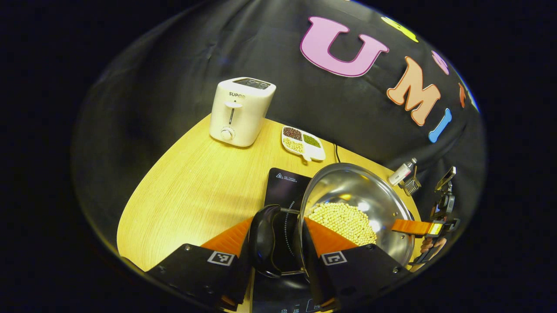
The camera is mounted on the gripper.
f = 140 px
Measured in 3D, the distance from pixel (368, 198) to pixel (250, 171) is 25.1 cm.
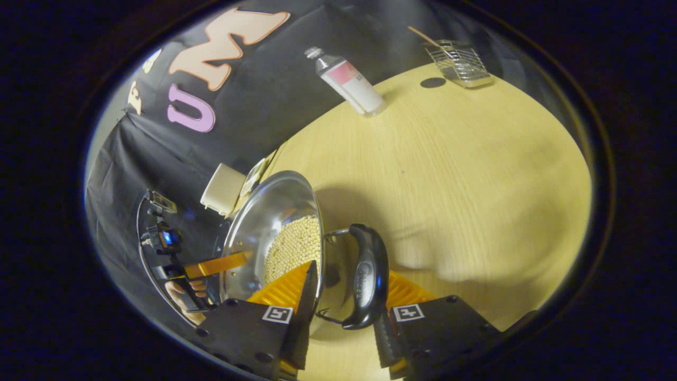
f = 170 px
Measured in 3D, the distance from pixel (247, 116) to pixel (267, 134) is 11.7 cm.
